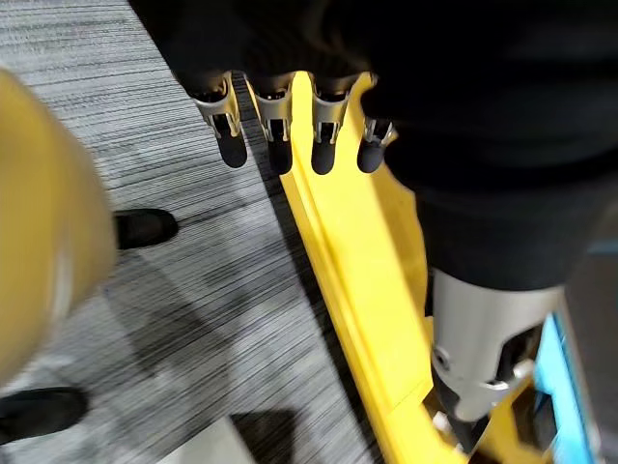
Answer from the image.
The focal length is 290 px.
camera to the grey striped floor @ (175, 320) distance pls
51.6 cm
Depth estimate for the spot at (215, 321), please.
54.8 cm
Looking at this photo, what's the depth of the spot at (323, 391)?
64.2 cm
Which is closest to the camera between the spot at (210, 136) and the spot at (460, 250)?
The spot at (460, 250)
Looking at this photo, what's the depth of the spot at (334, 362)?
66.5 cm
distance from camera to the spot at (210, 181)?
56.2 cm
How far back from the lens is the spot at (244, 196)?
59.5 cm
